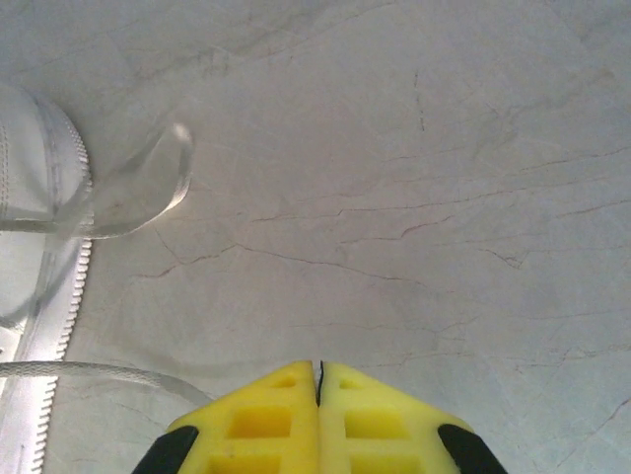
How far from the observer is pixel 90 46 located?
25.3 cm

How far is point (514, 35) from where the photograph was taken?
0.659ft

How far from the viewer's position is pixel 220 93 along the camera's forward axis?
0.757 feet

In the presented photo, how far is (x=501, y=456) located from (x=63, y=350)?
0.801ft

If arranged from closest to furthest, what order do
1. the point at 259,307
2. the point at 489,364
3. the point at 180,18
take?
the point at 489,364, the point at 259,307, the point at 180,18

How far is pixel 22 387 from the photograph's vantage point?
0.21m

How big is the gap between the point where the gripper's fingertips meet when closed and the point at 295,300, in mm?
116

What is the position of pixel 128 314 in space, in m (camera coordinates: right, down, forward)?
(-0.107, 0.045, 0.226)

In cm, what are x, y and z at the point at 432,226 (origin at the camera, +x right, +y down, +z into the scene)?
(6.2, -0.6, 19.8)

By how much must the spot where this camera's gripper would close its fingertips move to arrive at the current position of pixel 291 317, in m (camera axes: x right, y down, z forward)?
(-0.012, 0.007, 0.115)

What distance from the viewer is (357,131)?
0.21m

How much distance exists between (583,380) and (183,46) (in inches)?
11.13

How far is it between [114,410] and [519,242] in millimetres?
238

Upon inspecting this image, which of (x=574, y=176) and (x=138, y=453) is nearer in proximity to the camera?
(x=574, y=176)

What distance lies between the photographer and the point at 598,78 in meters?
0.19

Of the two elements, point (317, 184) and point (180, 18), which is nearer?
point (317, 184)

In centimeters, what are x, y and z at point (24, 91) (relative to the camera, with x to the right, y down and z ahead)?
(-18.4, -9.4, 24.6)

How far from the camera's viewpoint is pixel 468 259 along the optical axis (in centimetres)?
19.3

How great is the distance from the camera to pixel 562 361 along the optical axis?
0.590 ft

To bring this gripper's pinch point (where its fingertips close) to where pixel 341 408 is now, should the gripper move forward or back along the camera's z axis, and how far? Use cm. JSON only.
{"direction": "back", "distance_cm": 2.3}

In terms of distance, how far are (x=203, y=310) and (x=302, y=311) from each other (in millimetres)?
57

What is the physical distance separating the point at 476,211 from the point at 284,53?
0.14 m

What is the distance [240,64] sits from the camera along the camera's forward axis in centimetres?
23.0

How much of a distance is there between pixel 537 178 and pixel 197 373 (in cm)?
20.6

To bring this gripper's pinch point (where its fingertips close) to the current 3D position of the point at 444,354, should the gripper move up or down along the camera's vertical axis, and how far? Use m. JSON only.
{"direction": "down", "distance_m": 0.022}

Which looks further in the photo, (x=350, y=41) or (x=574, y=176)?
(x=350, y=41)

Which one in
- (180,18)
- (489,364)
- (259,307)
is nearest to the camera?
(489,364)
